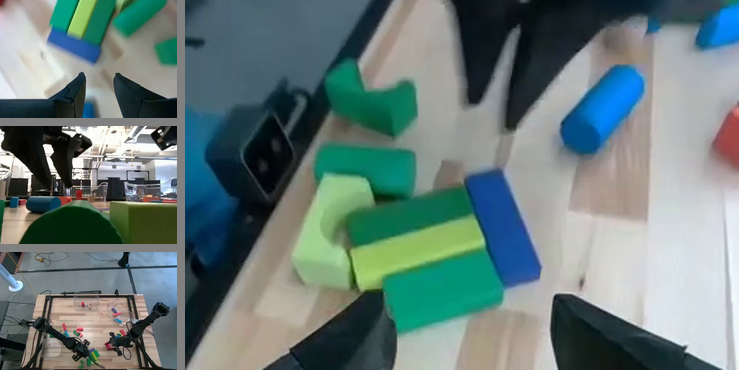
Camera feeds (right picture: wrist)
- Does the blue cylinder at 602,107 have a width larger than 40 mm? Return a boolean.
= false
- Before I go further, how long is the blue cylinder at 602,107? [millimetres] No need to be exact. Digits only.
= 71
